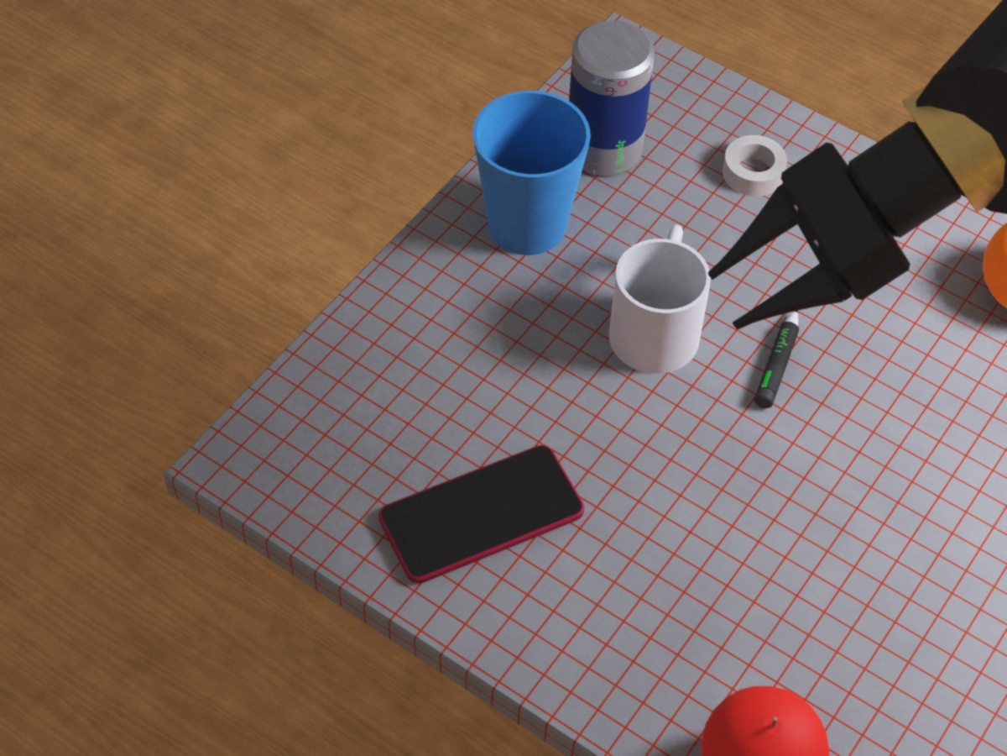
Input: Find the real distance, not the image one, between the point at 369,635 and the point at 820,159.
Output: 1.14 m.
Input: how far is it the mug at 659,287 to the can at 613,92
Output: 0.16 m.
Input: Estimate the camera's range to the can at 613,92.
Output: 1.41 m.
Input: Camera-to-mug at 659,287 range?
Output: 1.40 m.
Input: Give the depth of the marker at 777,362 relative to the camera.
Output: 1.37 m.
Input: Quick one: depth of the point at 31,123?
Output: 2.53 m.
